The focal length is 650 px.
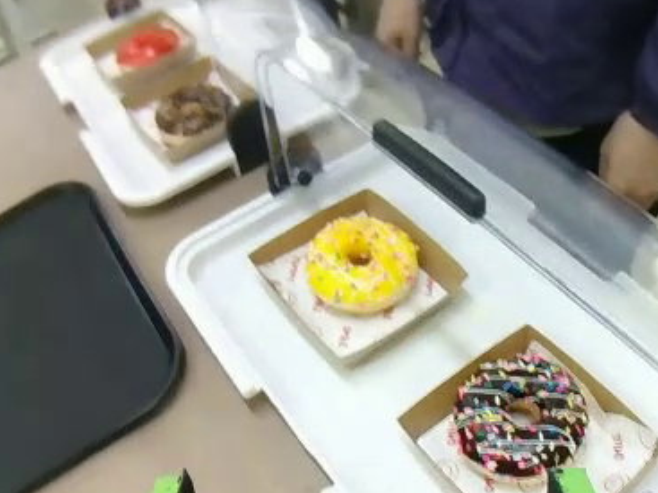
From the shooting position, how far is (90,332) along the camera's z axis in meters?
0.56

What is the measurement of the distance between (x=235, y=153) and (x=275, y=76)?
172mm

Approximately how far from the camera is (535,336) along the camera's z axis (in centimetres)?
46.1

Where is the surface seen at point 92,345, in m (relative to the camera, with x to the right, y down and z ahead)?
(-0.215, 0.086, 0.555)

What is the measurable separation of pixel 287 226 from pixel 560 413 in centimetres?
31.5

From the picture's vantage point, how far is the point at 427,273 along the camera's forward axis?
21.33 inches

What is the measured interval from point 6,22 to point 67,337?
1591 mm

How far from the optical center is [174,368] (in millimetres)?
511

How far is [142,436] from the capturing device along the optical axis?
48.5 centimetres

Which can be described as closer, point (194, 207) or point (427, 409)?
point (427, 409)

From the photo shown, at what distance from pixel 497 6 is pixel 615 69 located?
14.3 cm

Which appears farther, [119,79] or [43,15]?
[43,15]

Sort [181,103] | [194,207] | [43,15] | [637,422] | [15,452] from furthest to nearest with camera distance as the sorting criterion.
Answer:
[43,15] → [181,103] → [194,207] → [15,452] → [637,422]

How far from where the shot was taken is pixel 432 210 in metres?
0.60

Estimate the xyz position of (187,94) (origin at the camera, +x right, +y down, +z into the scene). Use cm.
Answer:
(-17.1, -18.0, 74.7)

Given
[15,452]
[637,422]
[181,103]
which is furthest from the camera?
[181,103]

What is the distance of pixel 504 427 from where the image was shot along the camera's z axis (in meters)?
0.40

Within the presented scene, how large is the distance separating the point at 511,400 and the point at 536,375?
2.5 cm

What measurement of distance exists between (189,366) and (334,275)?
0.14 metres

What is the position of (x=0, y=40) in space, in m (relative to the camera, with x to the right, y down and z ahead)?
(-1.007, -0.625, 1.733)

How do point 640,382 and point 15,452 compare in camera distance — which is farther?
point 15,452

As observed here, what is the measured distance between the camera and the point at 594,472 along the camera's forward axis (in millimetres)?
398

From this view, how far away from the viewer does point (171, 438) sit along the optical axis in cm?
48.1
